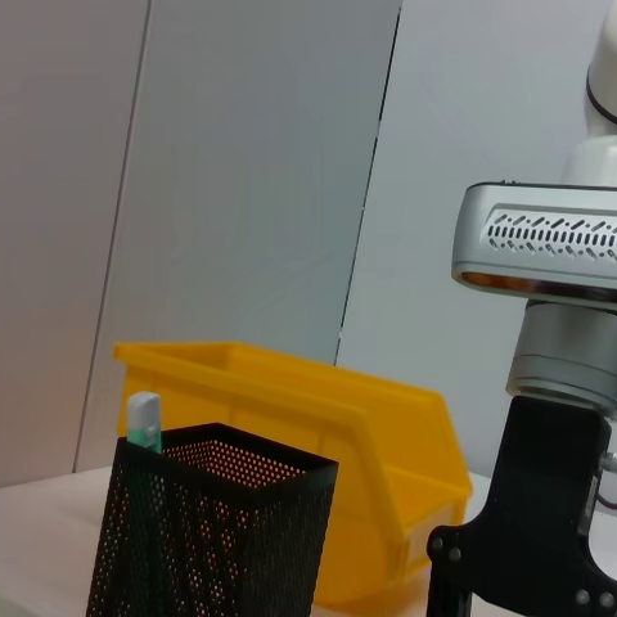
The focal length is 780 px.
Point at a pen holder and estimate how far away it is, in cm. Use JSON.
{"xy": [214, 527], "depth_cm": 30.6}
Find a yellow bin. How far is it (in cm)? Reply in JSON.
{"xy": [242, 382], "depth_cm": 47.2}
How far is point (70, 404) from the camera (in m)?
0.607
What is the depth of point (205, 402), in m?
0.489
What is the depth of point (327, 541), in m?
0.454
